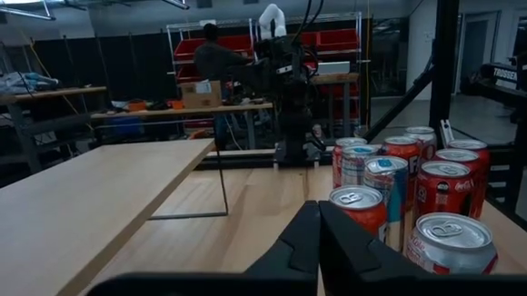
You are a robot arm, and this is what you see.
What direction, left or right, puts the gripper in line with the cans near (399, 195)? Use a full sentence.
To grasp the cans near (399, 195), the jaws have to slide right.
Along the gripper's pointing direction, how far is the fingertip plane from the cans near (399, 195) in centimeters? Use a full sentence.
In the gripper's forward direction, the gap from the tips to the cans near (399, 195) measures 22.9 cm.
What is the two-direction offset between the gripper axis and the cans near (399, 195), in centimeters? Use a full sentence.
To center the cans near (399, 195) on the tool axis, the gripper moves 11.9 cm right and 10.2 cm down.
